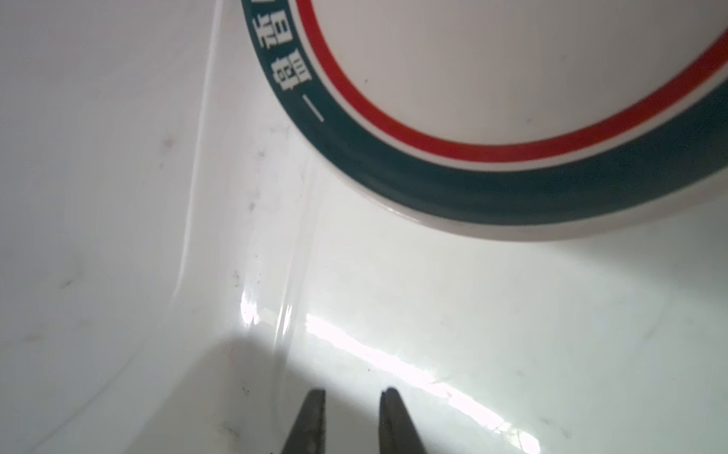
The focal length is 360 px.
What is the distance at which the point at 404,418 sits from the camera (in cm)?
8.4

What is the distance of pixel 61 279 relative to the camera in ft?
0.392

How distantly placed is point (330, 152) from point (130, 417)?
0.478ft

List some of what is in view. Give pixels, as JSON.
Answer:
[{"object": "red ring", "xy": [502, 153]}]

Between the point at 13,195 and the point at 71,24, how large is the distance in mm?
49

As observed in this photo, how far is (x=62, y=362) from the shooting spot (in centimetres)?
12.9

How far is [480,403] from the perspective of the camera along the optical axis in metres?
0.162

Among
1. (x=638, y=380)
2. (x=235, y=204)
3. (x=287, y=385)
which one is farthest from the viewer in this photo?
(x=287, y=385)

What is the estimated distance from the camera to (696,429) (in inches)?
5.37

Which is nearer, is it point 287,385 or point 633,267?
point 633,267

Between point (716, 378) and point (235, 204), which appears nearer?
point (716, 378)

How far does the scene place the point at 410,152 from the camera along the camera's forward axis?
0.126 m

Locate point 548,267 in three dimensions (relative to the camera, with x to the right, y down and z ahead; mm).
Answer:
(71, 14, 143)

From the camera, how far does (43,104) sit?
0.322ft

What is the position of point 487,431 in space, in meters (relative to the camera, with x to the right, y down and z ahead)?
(0.053, 0.083, 0.164)

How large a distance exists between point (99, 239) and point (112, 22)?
7.0 centimetres

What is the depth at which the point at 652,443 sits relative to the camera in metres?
0.142
